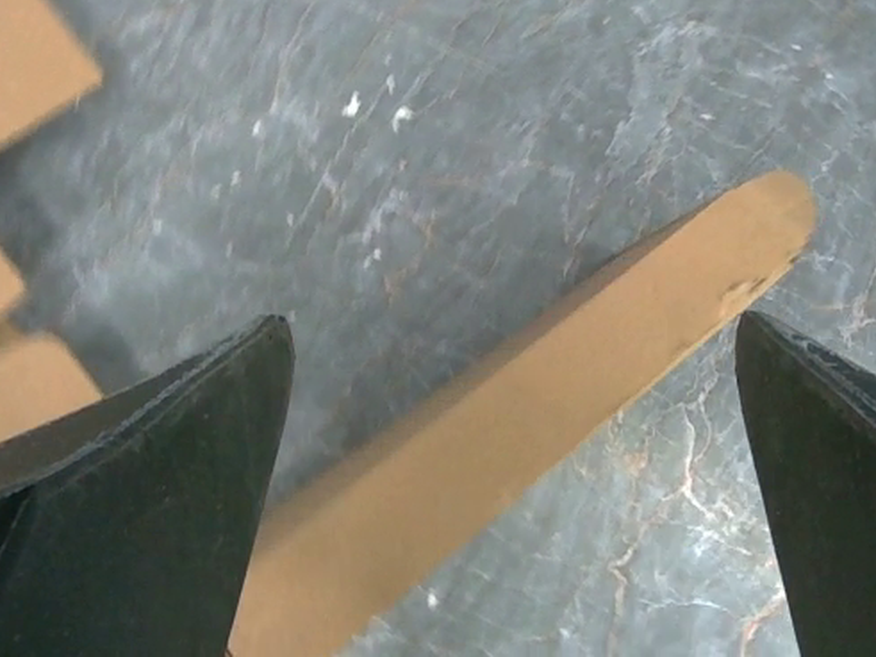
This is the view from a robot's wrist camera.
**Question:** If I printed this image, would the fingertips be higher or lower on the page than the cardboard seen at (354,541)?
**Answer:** The fingertips are higher in the image.

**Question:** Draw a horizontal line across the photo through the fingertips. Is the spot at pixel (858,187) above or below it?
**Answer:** In the photo, the spot at pixel (858,187) is above the fingertips.

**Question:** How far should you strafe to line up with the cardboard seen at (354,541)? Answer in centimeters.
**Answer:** Approximately 4.2 cm left.

